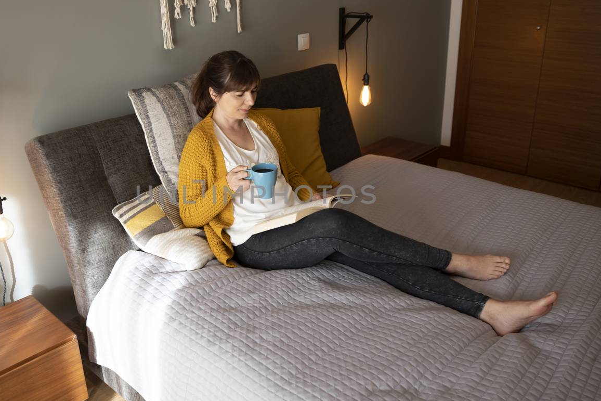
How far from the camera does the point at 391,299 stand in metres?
1.68

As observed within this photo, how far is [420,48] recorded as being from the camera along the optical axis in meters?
3.78

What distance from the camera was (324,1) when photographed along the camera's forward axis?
2962 millimetres

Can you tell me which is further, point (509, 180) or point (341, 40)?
point (509, 180)

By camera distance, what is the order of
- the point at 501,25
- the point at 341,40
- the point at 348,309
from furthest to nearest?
the point at 501,25 > the point at 341,40 > the point at 348,309

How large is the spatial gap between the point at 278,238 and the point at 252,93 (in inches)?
20.0

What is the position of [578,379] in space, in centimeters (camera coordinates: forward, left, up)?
(138, -64, -42)

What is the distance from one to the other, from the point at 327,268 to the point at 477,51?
104 inches

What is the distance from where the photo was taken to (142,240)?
1.86 m

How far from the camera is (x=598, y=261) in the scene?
1.89 meters

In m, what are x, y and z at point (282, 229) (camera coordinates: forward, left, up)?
(1.84, 0.06, -0.09)

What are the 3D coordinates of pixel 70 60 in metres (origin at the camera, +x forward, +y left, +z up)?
(1.96, 0.83, 0.50)

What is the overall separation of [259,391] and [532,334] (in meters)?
0.75

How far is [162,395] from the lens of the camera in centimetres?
161

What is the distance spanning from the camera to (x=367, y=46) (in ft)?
10.9

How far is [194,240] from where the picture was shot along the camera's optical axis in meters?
1.84

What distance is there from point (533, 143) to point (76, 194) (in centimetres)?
311

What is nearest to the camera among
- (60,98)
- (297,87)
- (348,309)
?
(348,309)

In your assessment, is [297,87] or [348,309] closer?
[348,309]

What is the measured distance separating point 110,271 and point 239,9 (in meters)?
1.31

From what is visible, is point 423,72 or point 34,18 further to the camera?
point 423,72

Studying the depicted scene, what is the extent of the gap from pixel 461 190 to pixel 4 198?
5.89 feet

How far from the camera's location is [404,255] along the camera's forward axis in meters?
1.79
